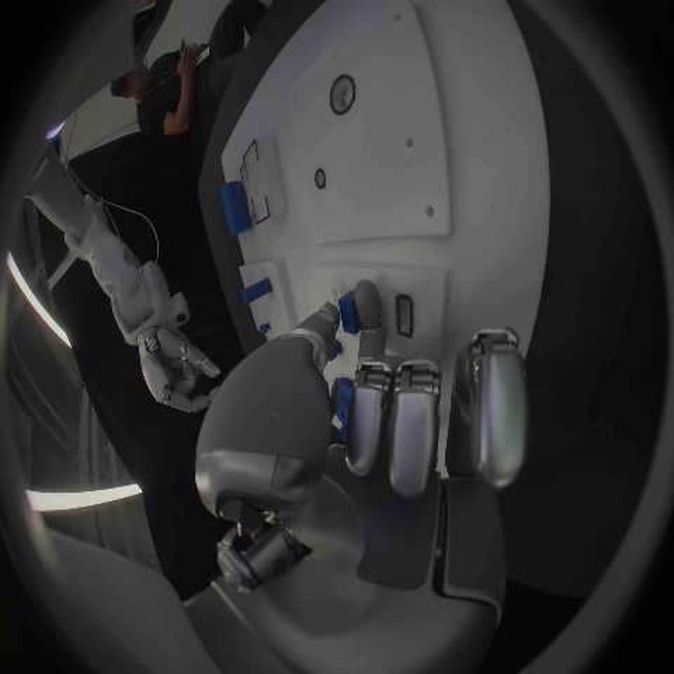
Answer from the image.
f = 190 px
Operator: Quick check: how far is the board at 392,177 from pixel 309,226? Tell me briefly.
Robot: 0.095 metres
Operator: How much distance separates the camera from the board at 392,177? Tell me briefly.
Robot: Somewhere near 0.088 metres.
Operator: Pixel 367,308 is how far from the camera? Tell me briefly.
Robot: Close to 0.122 metres.
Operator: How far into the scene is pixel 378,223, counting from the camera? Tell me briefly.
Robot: Somewhere near 0.107 metres.
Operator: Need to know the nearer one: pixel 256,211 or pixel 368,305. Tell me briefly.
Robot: Pixel 368,305 is nearer.
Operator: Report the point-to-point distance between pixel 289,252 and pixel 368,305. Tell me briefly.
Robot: It comes to 0.124 metres.
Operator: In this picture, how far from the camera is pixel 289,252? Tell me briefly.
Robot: Close to 0.201 metres.
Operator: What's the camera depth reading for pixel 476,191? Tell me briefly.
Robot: It's roughly 0.067 metres from the lens.
